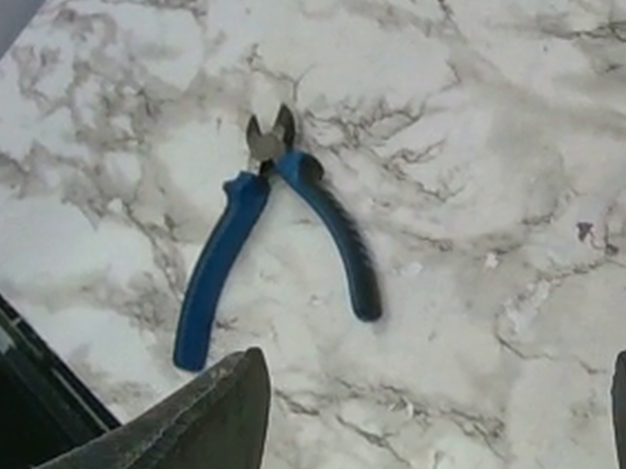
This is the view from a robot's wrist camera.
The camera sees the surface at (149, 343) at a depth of 0.504 metres.
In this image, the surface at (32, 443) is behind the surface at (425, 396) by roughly 0.123 metres.
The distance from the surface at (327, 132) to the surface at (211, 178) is 0.080 metres.
